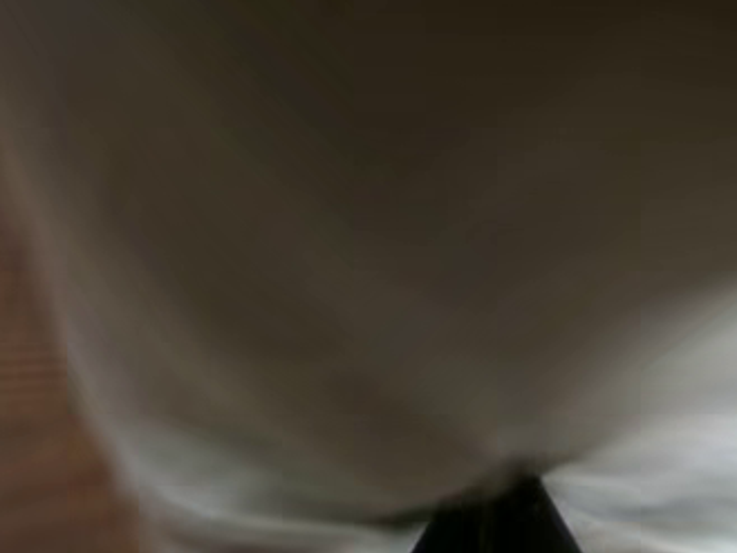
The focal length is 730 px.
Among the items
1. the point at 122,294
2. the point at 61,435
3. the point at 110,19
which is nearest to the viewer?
the point at 110,19

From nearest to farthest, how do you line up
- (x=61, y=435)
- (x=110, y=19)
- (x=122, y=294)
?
1. (x=110, y=19)
2. (x=122, y=294)
3. (x=61, y=435)

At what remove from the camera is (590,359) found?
10.4 centimetres

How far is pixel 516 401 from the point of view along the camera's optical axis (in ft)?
0.37

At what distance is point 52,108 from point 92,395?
0.05 metres

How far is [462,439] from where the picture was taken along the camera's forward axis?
12.0 centimetres

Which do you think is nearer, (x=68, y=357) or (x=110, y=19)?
(x=110, y=19)

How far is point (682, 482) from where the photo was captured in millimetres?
127

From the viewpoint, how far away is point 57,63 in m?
0.08

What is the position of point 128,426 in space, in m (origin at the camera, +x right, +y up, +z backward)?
(-0.037, -0.023, -0.123)

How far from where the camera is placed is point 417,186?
85 millimetres

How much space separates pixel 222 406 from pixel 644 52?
81 millimetres

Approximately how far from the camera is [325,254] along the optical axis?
0.306 feet

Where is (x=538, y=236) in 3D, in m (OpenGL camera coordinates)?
(0.021, 0.005, -0.088)

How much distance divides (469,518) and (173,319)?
49 millimetres

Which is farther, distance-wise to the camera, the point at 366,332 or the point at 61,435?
the point at 61,435

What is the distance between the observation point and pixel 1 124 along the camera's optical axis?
0.08 meters

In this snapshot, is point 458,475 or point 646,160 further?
point 458,475

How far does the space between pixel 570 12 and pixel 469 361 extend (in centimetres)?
5.4

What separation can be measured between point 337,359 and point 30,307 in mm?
40

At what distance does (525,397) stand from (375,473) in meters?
0.03

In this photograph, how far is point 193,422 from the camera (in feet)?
0.40

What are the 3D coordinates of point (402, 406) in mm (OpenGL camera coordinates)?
(6, -20, -115)
